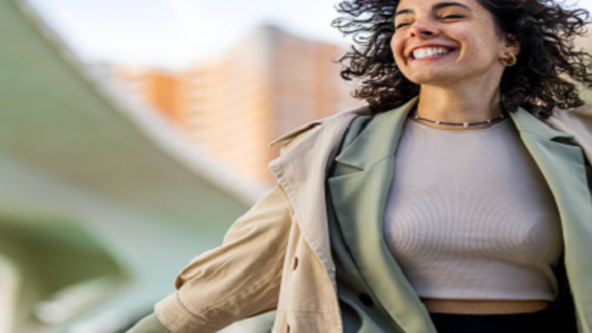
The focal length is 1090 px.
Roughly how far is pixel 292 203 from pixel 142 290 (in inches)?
1466

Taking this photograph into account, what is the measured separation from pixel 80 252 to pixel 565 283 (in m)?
43.1

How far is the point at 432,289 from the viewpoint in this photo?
7.65 ft

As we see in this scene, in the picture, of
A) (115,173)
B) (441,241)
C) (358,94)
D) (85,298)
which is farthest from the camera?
(85,298)

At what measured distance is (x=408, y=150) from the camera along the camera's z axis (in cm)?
253

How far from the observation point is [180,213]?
38.5 metres

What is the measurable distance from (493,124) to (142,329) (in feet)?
3.25

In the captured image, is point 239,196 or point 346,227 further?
point 239,196

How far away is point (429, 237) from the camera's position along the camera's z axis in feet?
7.65

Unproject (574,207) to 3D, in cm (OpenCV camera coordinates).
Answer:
(60, 9, 234)

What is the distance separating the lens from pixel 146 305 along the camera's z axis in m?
42.9

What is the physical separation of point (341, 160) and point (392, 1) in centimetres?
56

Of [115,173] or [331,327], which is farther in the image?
[115,173]

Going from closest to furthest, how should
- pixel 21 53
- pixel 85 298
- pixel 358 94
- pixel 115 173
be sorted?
pixel 358 94 → pixel 21 53 → pixel 115 173 → pixel 85 298

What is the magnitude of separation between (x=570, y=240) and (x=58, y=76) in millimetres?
19756

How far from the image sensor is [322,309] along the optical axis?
7.78 feet

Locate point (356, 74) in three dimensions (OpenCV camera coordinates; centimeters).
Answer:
(16, -24, 293)

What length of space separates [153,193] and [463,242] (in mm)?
32768

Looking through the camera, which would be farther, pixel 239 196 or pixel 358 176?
pixel 239 196

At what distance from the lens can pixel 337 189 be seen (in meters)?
2.46

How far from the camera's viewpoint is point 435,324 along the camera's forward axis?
2.31m

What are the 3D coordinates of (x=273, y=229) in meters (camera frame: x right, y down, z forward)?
(-0.05, 0.15, 2.56)

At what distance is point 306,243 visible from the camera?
237 cm
